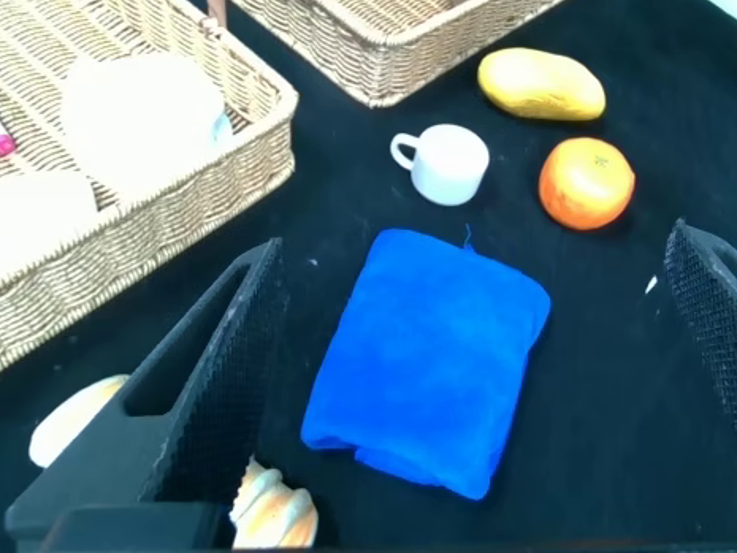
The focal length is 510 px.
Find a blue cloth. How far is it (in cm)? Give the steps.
Pixel: (416, 392)
Opposite edges: (339, 331), (519, 391)
Apparent size = √((519 - 339)² + (391 - 331)²) = 190 px
Real size ≈ 11.4 cm
Distance = focal length · real size / apparent size = 510 · 11.4 / 190 = 30.6 cm
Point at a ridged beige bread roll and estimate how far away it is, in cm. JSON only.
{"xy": [274, 514], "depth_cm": 24.0}
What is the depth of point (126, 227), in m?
0.285
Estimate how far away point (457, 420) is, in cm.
27.3
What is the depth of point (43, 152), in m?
0.349
